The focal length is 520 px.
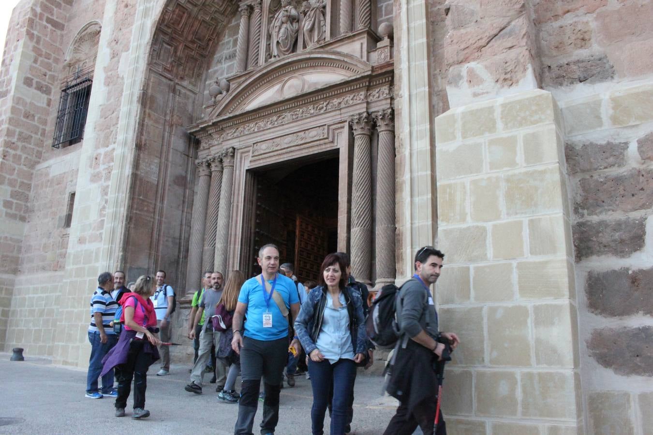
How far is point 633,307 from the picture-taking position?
3.32m

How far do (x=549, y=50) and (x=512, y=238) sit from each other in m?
1.68

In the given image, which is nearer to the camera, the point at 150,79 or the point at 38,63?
the point at 150,79

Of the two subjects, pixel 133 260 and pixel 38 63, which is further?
pixel 38 63

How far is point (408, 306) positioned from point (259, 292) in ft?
4.68

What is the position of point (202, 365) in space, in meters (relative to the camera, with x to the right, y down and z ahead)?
(-1.51, 1.82, 6.38)

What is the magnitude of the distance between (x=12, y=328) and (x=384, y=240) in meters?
10.7

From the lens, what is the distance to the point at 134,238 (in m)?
10.5

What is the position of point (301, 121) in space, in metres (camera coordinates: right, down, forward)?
(-0.47, -1.84, 9.92)

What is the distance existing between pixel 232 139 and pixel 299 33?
261 centimetres

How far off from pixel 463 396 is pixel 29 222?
14.0m

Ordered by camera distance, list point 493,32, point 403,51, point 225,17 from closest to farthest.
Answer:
point 493,32 < point 403,51 < point 225,17

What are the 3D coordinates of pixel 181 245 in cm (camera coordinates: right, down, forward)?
(-318, 61, 1138)

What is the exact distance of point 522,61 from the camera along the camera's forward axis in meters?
3.73

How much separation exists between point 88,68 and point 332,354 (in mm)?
13669

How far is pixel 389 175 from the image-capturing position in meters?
8.65

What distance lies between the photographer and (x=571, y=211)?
142 inches

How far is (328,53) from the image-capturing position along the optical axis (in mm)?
9617

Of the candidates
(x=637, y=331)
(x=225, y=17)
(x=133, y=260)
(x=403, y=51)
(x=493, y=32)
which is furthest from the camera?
(x=225, y=17)

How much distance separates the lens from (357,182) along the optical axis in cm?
887

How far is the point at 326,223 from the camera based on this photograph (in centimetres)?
1293

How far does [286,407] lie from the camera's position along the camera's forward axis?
215 inches

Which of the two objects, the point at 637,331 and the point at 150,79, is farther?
the point at 150,79
